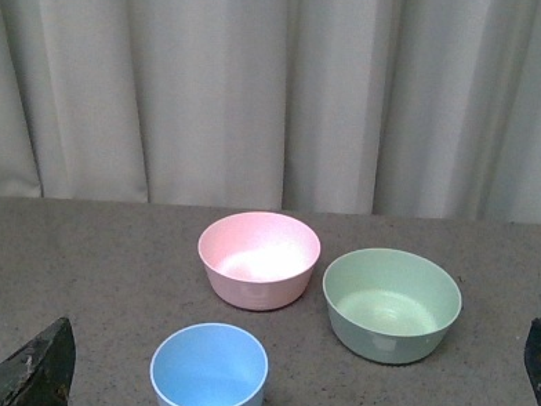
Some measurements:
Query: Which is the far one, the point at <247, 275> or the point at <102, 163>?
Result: point at <102, 163>
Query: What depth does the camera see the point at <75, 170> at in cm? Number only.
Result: 68.1
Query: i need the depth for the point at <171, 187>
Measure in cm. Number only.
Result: 70.8
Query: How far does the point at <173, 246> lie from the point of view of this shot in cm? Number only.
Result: 62.2
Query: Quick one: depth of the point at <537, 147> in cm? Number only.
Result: 67.3
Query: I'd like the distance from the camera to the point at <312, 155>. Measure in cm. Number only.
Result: 68.3
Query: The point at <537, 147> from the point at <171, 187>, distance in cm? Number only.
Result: 45.2
